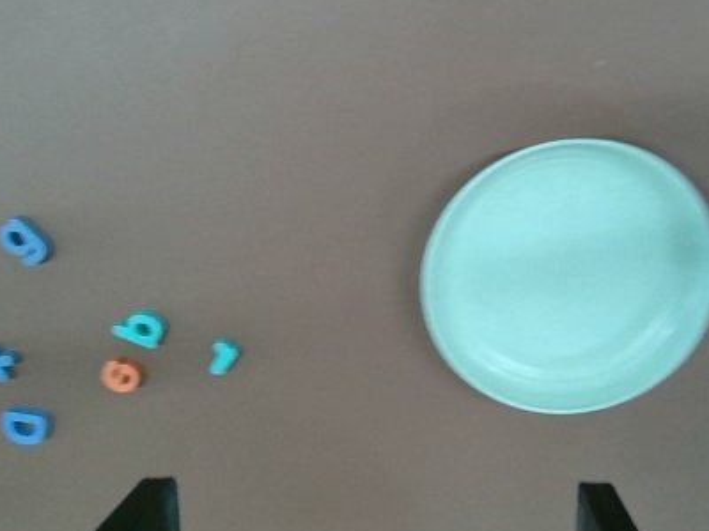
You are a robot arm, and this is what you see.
Looking through the camera, the spot at (280,76) is about 45 cm away.
The distance between the lens and the spot at (4,15) is 45 cm.
Going straight from the spot at (612,399) to the spot at (280,76) covers 32 cm.
Measured from the camera, the spot at (139,523) is 14 cm away.
Between the spot at (438,452) and the spot at (4,15), the distance is 43 cm.
Of the spot at (539,206) and the spot at (438,452), nearest the camera position is the spot at (539,206).
